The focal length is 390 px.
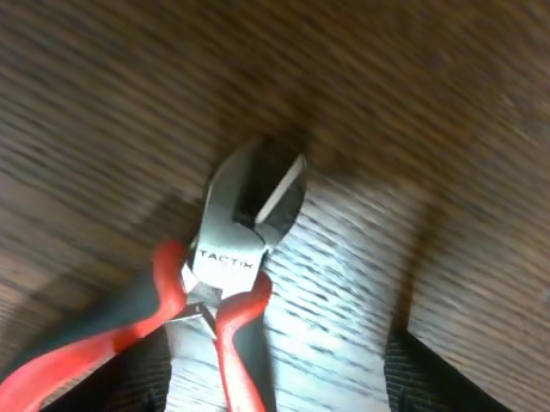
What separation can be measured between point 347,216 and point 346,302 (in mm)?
23

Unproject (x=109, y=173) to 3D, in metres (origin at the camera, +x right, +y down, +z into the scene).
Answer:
(-0.032, -0.006, 0.075)

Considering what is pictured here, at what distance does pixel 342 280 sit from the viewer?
0.288 feet

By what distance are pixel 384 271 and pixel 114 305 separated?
0.06 metres

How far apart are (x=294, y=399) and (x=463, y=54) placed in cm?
9.5

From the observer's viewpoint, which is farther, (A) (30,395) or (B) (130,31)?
(A) (30,395)

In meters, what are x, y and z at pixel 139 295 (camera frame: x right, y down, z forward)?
(-0.029, 0.019, 0.083)

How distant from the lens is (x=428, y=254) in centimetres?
8.5

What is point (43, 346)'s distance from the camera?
0.10 metres

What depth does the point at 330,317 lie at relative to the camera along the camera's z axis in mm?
93

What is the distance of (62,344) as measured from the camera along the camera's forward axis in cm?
9.0

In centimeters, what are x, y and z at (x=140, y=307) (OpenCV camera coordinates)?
(-2.8, 2.1, 8.0)

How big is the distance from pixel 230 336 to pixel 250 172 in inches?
1.35

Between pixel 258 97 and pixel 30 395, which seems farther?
pixel 30 395

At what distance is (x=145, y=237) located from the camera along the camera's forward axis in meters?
0.08

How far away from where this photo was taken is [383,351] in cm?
9.9

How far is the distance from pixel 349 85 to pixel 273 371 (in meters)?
0.07

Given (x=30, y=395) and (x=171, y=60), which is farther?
(x=30, y=395)

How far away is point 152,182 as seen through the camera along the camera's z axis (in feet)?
0.25

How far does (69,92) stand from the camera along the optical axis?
6.8cm

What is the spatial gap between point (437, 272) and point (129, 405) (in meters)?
0.07
